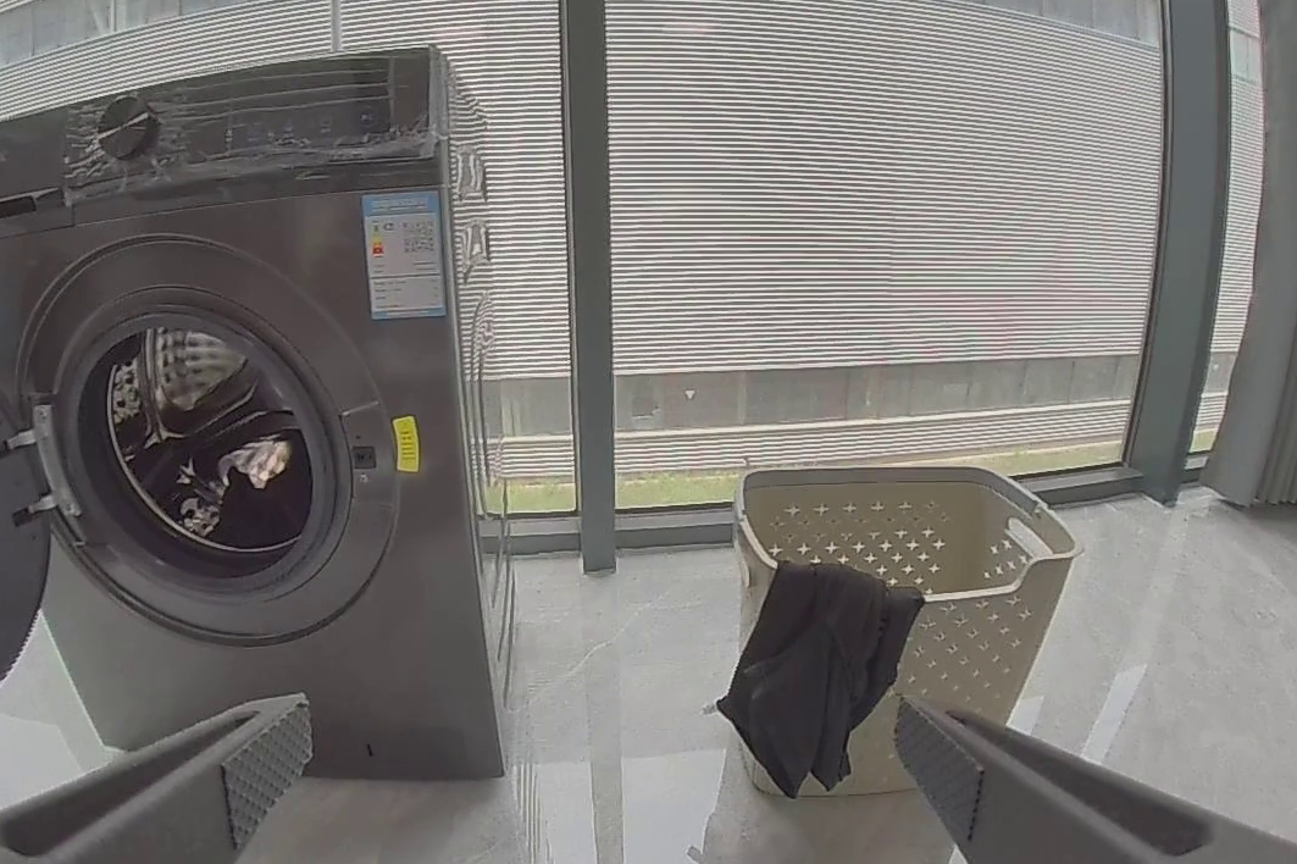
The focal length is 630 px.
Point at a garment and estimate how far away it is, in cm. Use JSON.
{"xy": [832, 630], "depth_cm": 55.9}
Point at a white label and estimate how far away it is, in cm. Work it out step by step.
Pixel: (402, 220)
Edges: (400, 193), (408, 317)
Span in the image = sqrt((408 - 400)^2 + (317 - 193)^2) = 124 px
True span ≈ 11.0 cm
Distance = focal length * true span / span in the image = 630 * 11.0 / 124 = 55.9 cm
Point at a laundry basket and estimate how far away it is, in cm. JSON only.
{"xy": [970, 538], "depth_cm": 78.9}
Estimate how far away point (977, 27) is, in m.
1.09
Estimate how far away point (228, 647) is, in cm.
64.9
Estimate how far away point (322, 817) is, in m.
0.67
